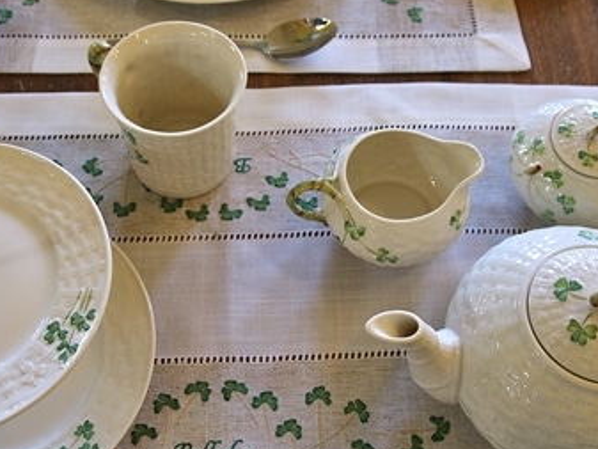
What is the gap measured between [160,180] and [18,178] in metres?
0.14

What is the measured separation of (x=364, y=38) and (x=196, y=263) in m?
0.33

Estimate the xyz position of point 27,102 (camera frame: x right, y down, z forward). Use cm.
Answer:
(-28, -13, 80)

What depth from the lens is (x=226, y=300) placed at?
2.28ft

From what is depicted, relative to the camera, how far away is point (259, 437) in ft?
2.08

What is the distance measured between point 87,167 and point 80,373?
0.22m

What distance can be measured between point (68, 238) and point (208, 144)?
15 centimetres

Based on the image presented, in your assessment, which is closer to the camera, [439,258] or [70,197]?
[70,197]

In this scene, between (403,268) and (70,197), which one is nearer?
(70,197)

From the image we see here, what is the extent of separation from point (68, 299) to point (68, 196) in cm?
9

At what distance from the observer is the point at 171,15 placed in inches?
34.0

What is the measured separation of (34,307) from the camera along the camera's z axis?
559 mm

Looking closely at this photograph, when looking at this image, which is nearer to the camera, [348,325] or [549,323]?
[549,323]

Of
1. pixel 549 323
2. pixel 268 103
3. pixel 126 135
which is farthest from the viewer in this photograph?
pixel 268 103

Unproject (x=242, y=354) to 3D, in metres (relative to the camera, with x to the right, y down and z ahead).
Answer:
(-0.05, 0.11, 0.67)

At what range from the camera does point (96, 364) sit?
645mm

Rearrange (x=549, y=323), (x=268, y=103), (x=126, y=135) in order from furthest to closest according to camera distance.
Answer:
(x=268, y=103) → (x=126, y=135) → (x=549, y=323)

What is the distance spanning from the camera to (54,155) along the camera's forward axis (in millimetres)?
771

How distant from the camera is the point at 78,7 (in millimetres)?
862

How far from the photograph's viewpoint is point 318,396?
0.65 metres

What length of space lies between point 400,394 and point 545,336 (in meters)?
0.16

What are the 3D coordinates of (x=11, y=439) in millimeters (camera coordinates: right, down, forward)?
(-229, 171, 615)

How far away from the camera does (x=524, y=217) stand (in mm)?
749
